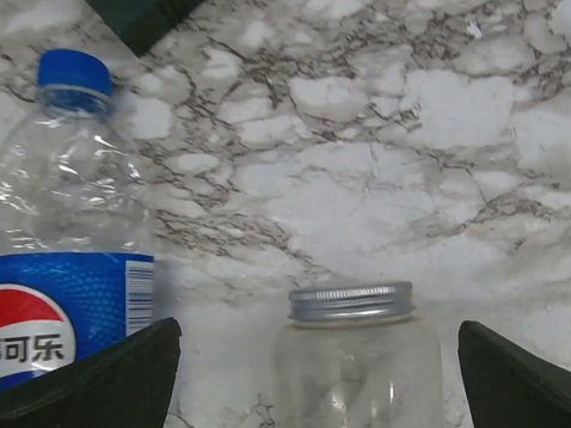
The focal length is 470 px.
Relative to the gripper, the blue-capped bottle at (68, 267) is on the left.
Distance from the claw tips to the blue label at (57, 307) is estimated at 10.9 cm.
Projected onto the approach axis, the distance from the fingertips to the blue-capped bottle at (68, 267) comes to 3.9 cm.
